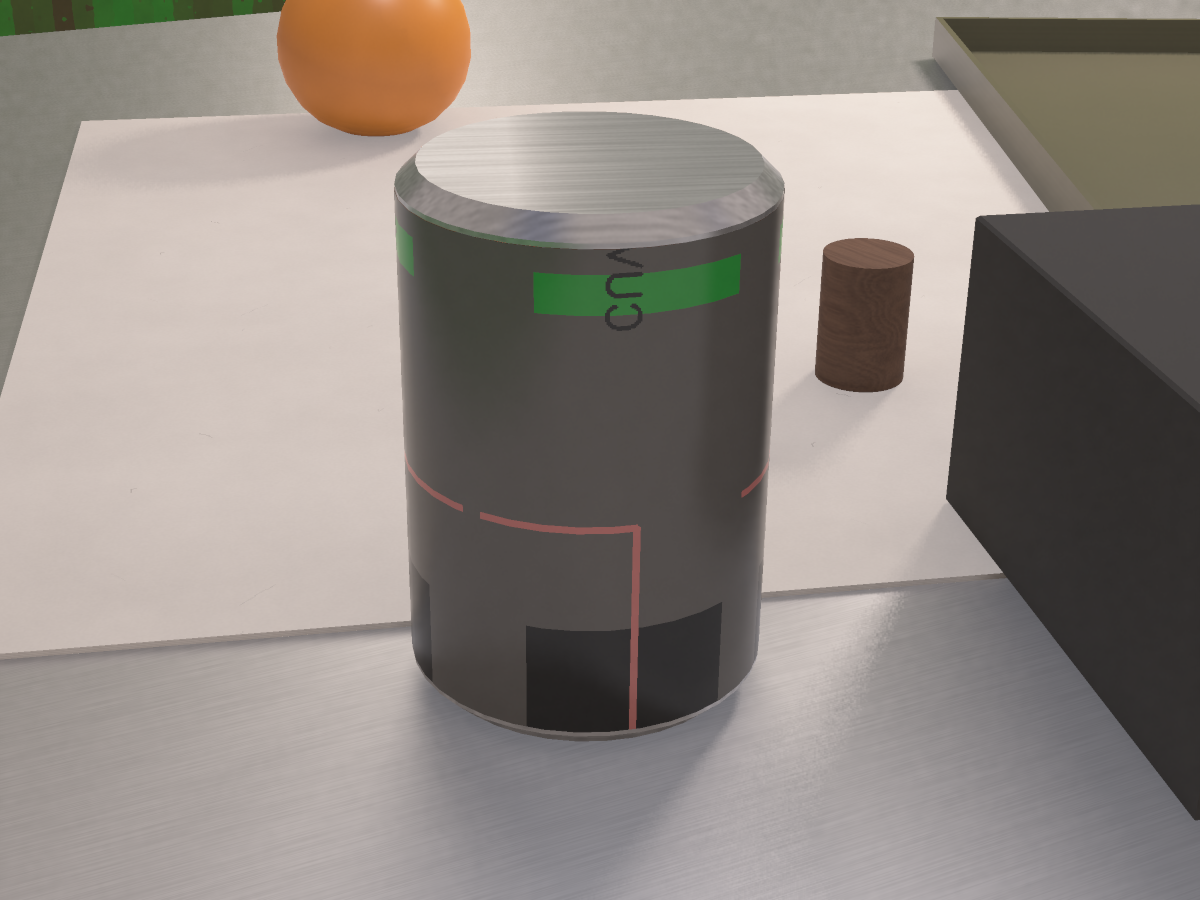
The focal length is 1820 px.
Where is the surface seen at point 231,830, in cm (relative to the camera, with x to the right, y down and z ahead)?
(-6.9, 7.1, 33.8)

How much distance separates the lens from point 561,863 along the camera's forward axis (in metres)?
0.330

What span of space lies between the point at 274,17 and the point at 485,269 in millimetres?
670

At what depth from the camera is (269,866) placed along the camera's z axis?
0.329 metres

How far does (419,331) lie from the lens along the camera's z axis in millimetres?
338

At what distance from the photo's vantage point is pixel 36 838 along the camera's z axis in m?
0.335

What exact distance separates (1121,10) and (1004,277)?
63.3 cm

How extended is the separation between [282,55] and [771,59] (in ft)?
0.857

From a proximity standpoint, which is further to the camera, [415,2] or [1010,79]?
[1010,79]

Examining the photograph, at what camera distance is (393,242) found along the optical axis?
627 mm

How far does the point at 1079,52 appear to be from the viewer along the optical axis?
2.869 ft

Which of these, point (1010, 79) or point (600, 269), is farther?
point (1010, 79)

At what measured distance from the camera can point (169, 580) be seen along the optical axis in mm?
417

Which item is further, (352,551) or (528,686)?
(352,551)

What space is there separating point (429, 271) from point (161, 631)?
4.69 inches

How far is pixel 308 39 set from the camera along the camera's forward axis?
0.704 metres

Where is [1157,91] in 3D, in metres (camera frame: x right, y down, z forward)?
(0.249, -0.160, 0.810)
